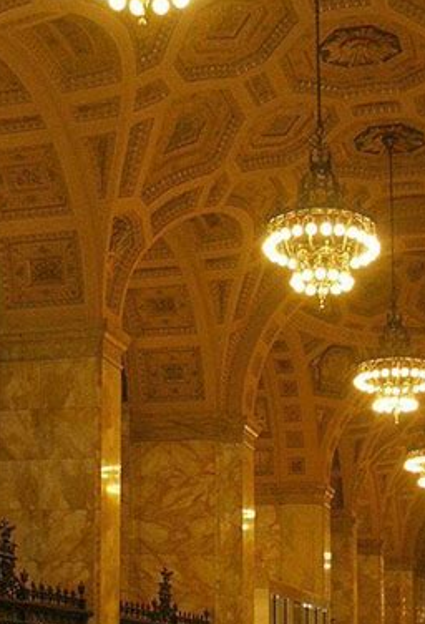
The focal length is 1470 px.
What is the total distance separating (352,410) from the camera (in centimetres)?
2583

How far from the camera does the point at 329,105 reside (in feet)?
52.7

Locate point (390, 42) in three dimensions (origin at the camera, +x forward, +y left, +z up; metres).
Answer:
(14.60, -1.77, 2.68)

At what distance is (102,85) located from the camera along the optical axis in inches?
552

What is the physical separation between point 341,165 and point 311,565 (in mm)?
8908

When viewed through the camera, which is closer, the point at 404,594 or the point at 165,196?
the point at 165,196

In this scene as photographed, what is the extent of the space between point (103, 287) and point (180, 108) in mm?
2015

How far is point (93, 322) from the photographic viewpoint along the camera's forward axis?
49.8 feet

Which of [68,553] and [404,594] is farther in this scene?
[404,594]

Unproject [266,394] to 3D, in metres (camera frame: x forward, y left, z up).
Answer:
(24.78, -0.91, -1.38)

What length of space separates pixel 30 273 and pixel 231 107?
9.00ft

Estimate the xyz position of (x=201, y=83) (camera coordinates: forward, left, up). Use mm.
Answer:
(14563, 107, 2268)

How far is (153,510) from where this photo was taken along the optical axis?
768 inches

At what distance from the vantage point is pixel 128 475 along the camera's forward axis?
19.6m

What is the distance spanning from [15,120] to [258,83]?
2552 millimetres

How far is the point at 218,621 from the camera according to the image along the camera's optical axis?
18910 millimetres

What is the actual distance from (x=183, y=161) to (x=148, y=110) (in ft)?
5.17

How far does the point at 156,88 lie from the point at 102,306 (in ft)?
7.81

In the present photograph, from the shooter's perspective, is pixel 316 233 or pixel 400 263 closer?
pixel 316 233

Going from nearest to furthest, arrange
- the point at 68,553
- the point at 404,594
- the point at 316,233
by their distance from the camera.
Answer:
the point at 316,233
the point at 68,553
the point at 404,594

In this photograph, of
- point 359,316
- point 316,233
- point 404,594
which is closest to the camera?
point 316,233

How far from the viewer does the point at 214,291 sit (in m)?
19.4

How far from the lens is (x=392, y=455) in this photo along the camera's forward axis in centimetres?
3304
